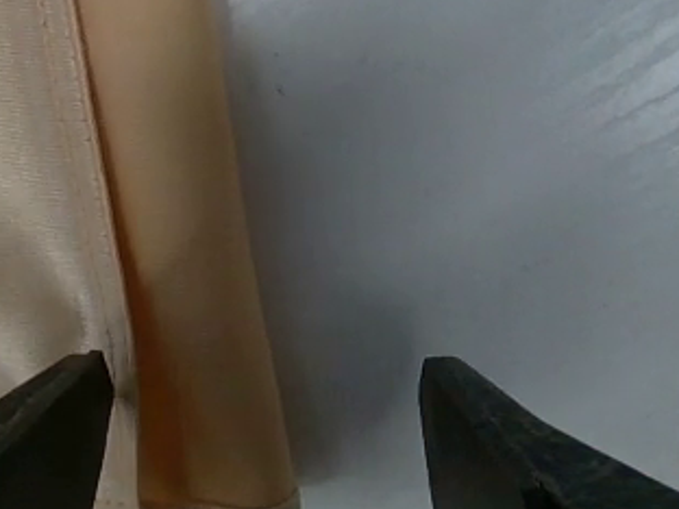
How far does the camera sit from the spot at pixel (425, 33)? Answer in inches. 5.6 in.
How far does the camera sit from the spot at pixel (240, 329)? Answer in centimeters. 15.3 cm.
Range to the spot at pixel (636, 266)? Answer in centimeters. 15.5 cm.
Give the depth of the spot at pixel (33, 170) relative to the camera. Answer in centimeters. 14.9 cm.
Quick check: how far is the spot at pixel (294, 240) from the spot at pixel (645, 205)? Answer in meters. 0.062 m.
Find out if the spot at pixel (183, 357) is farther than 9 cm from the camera Yes.
